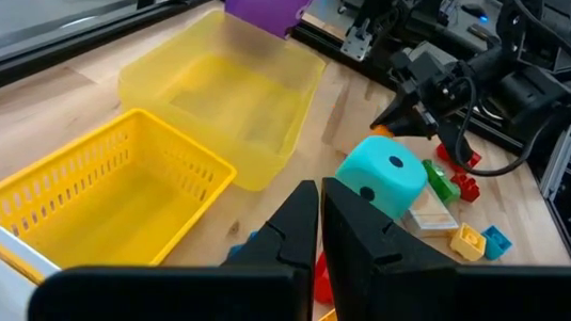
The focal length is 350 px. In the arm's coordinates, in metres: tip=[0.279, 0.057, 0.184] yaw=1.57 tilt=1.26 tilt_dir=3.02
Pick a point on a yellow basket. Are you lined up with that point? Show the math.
Yellow basket: pixel (102, 205)
Where the gripper would land if lowered straight down: below the image
Error right in the image: about -0.105 m
Error up in the image: about 0.119 m
Image right, in the arm's axes = (cos(yaw), sin(yaw)) = (cos(1.57), sin(1.57)) = (0.001, 1.000)
Image up, in the arm's axes = (-sin(yaw), cos(yaw)) = (-1.000, 0.001)
Move = error right * image right + error up * image up = -0.105 * (0.001, 1.000) + 0.119 * (-1.000, 0.001) = (-0.119, -0.105) m
New position = tip + move = (0.279, 0.057) + (-0.119, -0.105) = (0.160, -0.048) m
Distance to move = sqrt((-0.119)^2 + (-0.105)^2) = 0.159 m
Lined up (within 0.02 m)? 0.159 >= 0.02, so no
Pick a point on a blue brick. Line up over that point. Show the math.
Blue brick: pixel (498, 244)
Where the gripper would land if lowered straight down: below the image
Error right in the image: about 0.342 m
Error up in the image: about 0.173 m
Image right, in the arm's axes = (cos(yaw), sin(yaw)) = (cos(1.57), sin(1.57)) = (0.001, 1.000)
Image up, in the arm's axes = (-sin(yaw), cos(yaw)) = (-1.000, 0.001)
Move = error right * image right + error up * image up = 0.342 * (0.001, 1.000) + 0.173 * (-1.000, 0.001) = (-0.173, 0.342) m
New position = tip + move = (0.279, 0.057) + (-0.173, 0.342) = (0.106, 0.399) m
Distance to move = sqrt((-0.173)^2 + 0.342^2) = 0.383 m
Already lined up (within 0.02 m)? 0.383 >= 0.02, so no
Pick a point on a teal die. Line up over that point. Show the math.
Teal die: pixel (382, 172)
Where the gripper would land if lowered straight down: below the image
Error right in the image: about 0.116 m
Error up in the image: about 0.141 m
Image right, in the arm's axes = (cos(yaw), sin(yaw)) = (cos(1.57), sin(1.57)) = (0.001, 1.000)
Image up, in the arm's axes = (-sin(yaw), cos(yaw)) = (-1.000, 0.001)
Move = error right * image right + error up * image up = 0.116 * (0.001, 1.000) + 0.141 * (-1.000, 0.001) = (-0.141, 0.116) m
New position = tip + move = (0.279, 0.057) + (-0.141, 0.116) = (0.138, 0.173) m
Distance to move = sqrt((-0.141)^2 + 0.116^2) = 0.183 m
Already lined up (within 0.02 m)? 0.183 >= 0.02, so no
